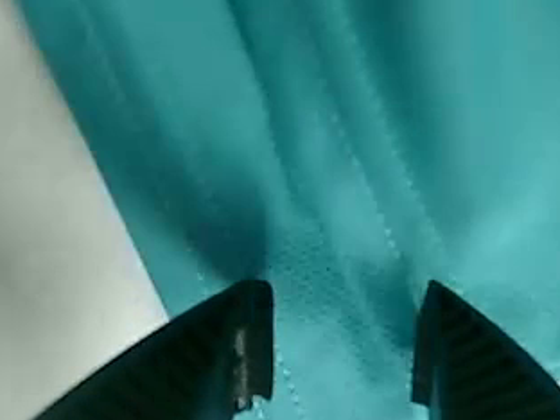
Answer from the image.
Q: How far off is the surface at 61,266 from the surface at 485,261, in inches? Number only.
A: 2.8
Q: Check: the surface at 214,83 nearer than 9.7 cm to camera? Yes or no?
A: No.
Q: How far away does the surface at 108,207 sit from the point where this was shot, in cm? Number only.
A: 13.3
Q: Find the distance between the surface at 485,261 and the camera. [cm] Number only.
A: 14.0
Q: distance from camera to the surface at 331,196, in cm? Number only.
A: 13.3
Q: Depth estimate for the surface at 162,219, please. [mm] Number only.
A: 134
